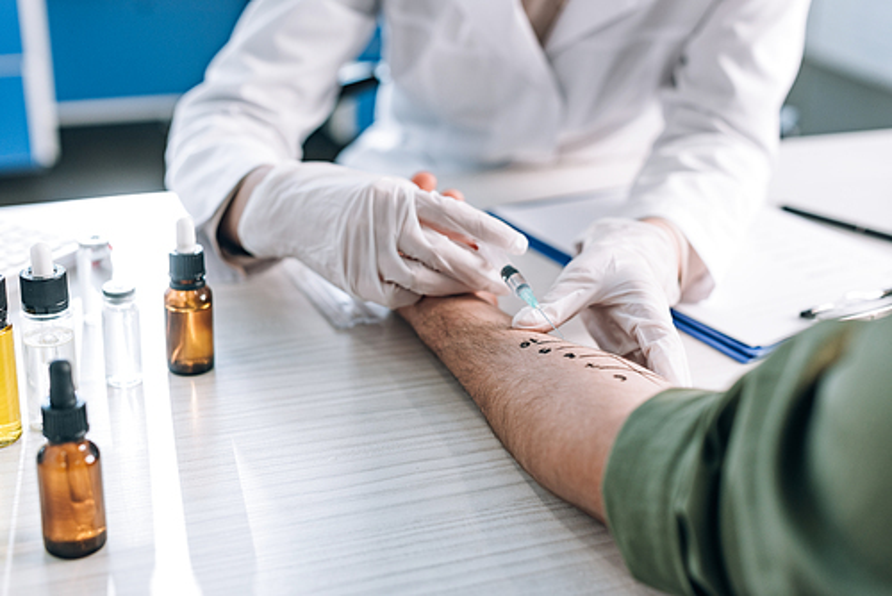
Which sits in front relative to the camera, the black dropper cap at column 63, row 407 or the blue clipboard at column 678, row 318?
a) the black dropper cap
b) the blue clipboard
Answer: a
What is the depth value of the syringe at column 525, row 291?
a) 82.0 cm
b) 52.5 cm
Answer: a
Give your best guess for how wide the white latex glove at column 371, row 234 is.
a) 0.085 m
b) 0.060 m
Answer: a
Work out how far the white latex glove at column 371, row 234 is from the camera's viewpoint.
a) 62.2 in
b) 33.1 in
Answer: b
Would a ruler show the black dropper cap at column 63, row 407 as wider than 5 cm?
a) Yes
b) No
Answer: b
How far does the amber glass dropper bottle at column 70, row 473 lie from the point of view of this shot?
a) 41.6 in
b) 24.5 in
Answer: b
